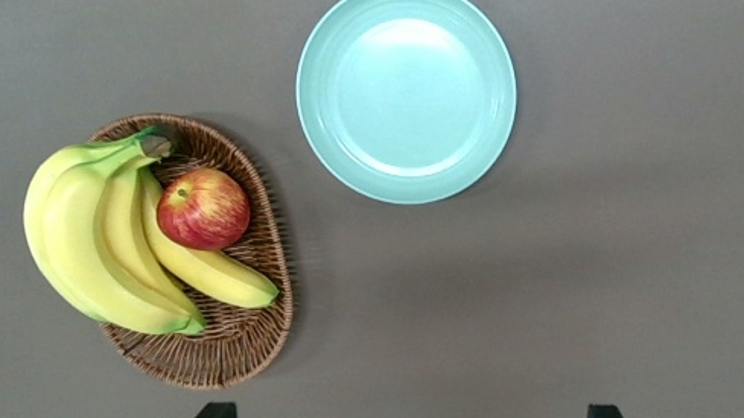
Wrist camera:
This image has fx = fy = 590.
[INFO] the mint-green plate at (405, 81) lateral side vs the fingertips: left
[INFO] camera-to-mint-green plate distance: 0.543 m
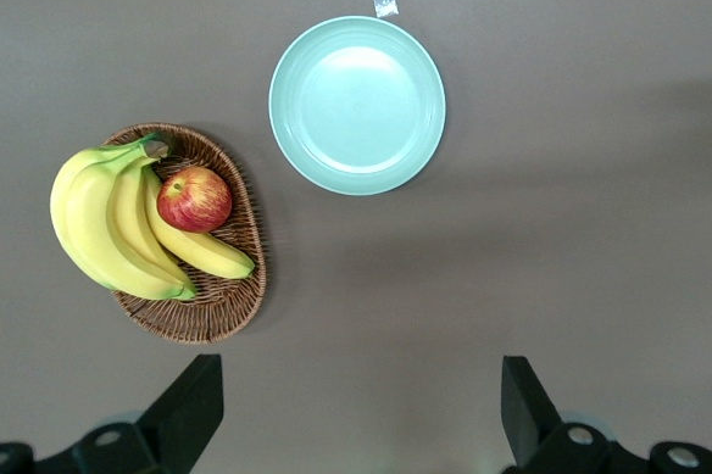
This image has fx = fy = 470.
[INFO] the mint-green plate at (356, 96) lateral side vs the fingertips: left
[INFO] camera-to-mint-green plate distance: 0.542 m
